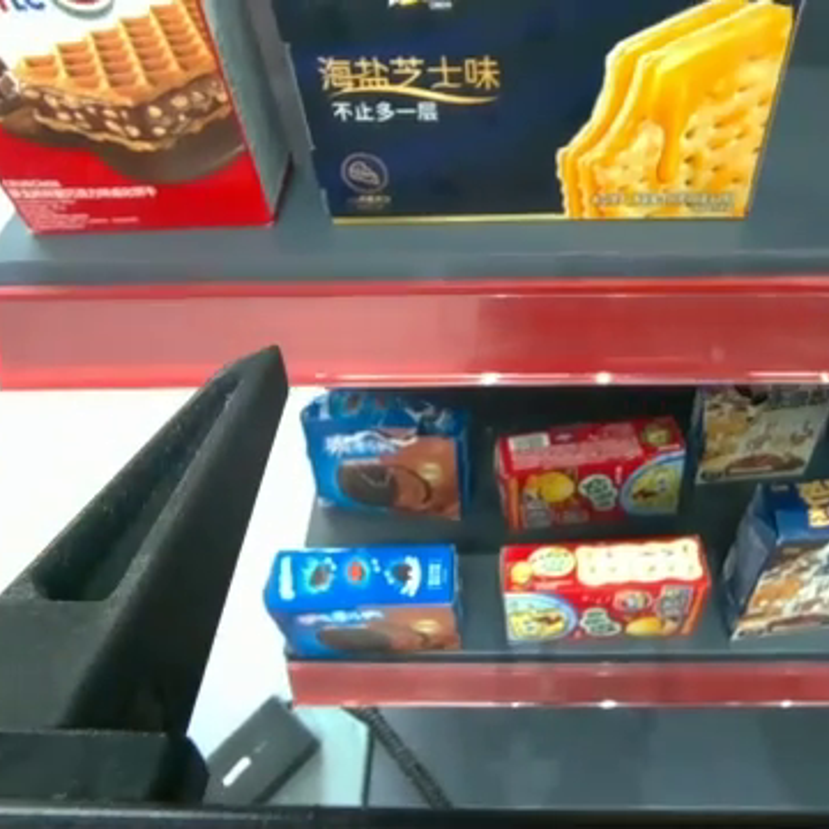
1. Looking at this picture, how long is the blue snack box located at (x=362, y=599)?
132mm
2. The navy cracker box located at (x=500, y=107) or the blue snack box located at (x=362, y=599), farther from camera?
The blue snack box
